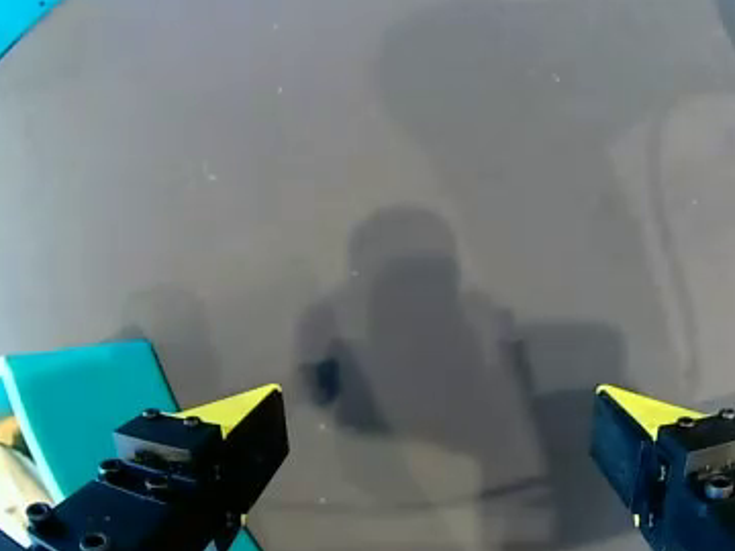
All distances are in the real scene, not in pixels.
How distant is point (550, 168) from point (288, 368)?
0.23 m

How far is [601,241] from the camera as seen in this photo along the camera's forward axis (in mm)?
265

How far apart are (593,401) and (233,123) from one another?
0.33m

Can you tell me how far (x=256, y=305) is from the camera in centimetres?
29.1

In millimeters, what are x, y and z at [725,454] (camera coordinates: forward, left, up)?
(57, -67, -38)

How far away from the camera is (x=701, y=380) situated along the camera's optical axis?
25.2 cm

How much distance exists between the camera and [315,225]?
0.944 ft

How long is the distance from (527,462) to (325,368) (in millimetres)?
153

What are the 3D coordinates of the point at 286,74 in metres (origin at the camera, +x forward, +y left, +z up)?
(0.295, 0.065, 0.147)

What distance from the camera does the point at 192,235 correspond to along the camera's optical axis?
0.30 m

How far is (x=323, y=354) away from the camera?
0.932 feet

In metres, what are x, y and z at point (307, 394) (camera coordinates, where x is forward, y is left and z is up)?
(0.285, 0.042, -0.081)

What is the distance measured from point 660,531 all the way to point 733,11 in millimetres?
473

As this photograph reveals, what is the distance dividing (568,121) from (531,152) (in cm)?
3.9

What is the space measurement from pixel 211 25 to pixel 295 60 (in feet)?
0.31

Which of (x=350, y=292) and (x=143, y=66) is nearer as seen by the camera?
(x=350, y=292)

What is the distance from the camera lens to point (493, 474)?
26.9 cm

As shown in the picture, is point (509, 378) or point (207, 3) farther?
point (207, 3)

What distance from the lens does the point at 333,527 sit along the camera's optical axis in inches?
11.03

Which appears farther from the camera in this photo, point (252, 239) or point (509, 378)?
point (252, 239)

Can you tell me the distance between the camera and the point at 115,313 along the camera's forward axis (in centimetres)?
30.5
